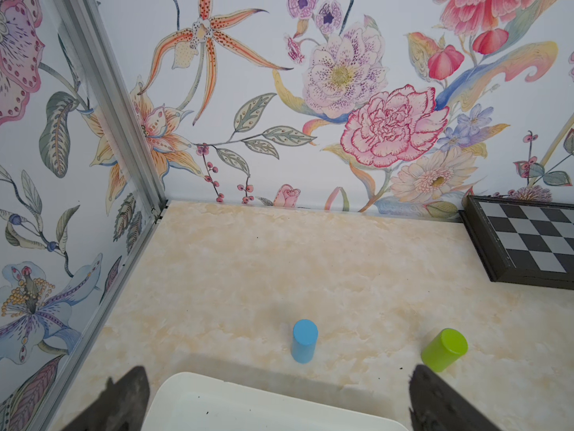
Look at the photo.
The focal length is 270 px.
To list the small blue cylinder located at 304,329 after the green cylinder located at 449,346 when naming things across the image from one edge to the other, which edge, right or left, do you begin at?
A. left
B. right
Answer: B. right
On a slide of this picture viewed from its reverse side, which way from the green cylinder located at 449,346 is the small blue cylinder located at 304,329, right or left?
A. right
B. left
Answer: A. right
